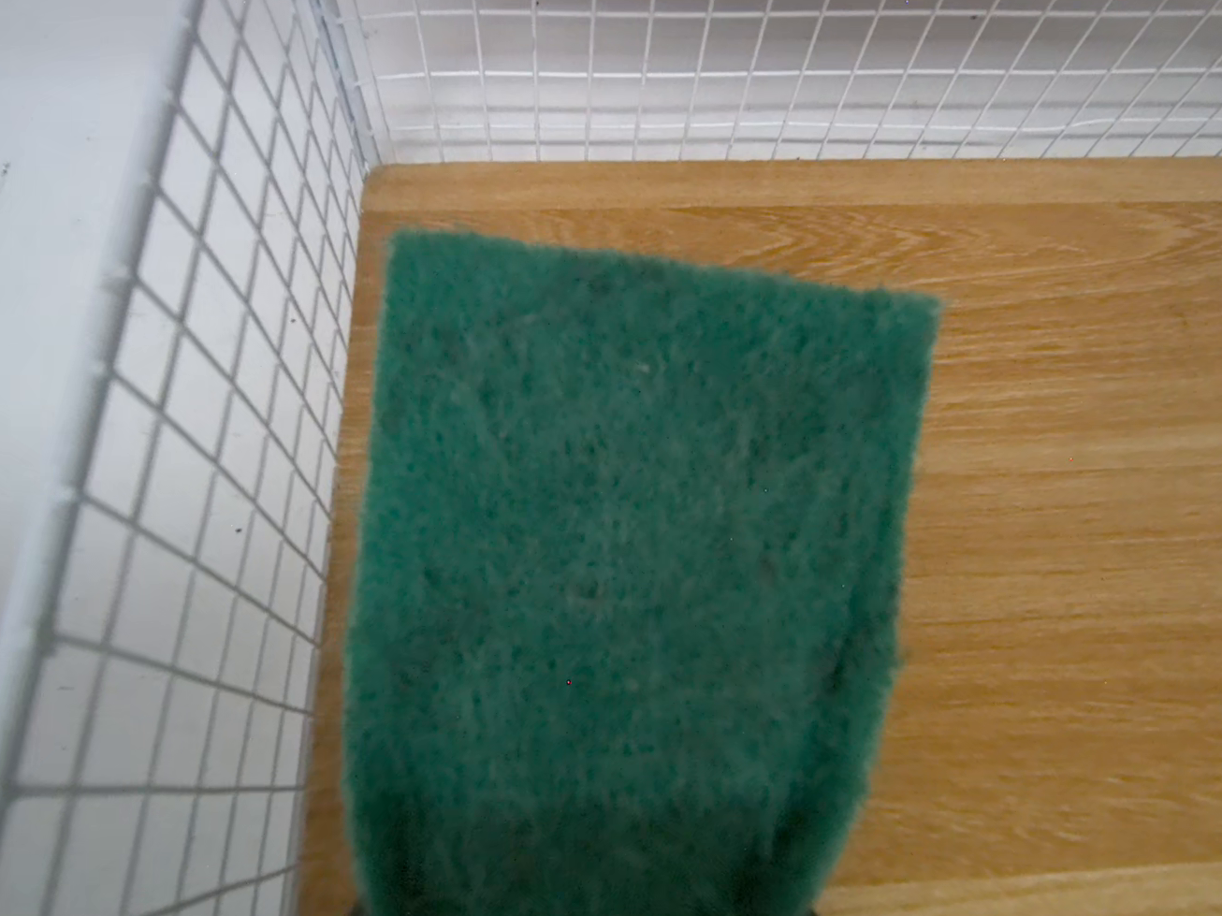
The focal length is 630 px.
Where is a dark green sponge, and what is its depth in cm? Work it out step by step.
Location: (632, 564)
Opposite edges: (347, 661), (877, 727)
Span in the image = √((877 - 347)² + (727 - 661)²) = 534 px
Physical span ≈ 6.4 cm
Depth = focal length · physical span / span in the image = 630 · 6.4 / 534 = 7.6 cm
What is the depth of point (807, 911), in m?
0.076
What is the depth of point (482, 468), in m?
0.075
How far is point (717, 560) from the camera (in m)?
0.076
